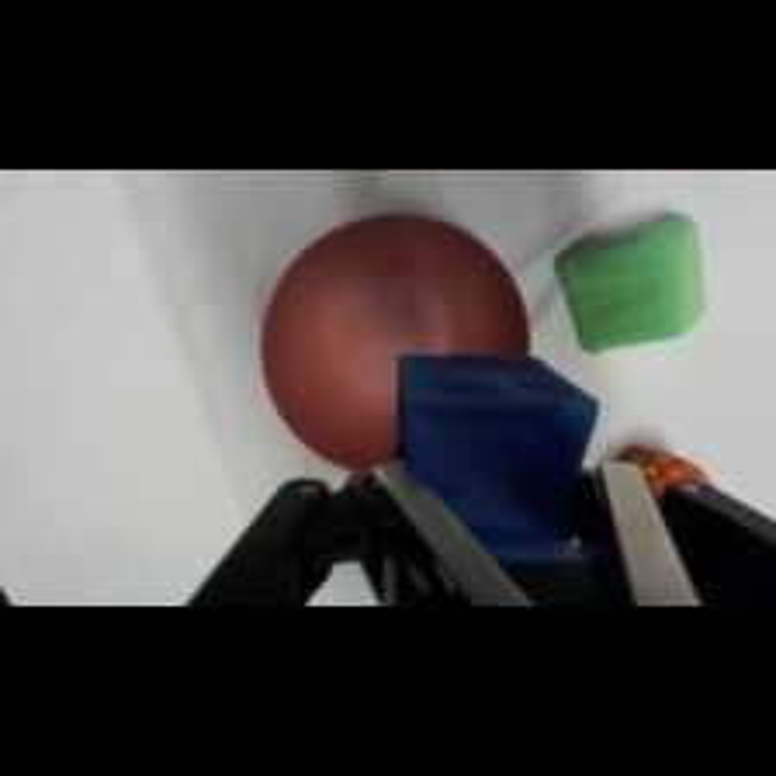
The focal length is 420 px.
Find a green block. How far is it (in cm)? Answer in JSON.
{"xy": [646, 285], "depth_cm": 28.6}
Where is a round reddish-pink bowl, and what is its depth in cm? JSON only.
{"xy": [365, 296], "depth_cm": 31.3}
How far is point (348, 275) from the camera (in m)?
0.301
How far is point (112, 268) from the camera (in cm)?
30.3
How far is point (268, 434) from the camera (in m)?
0.344
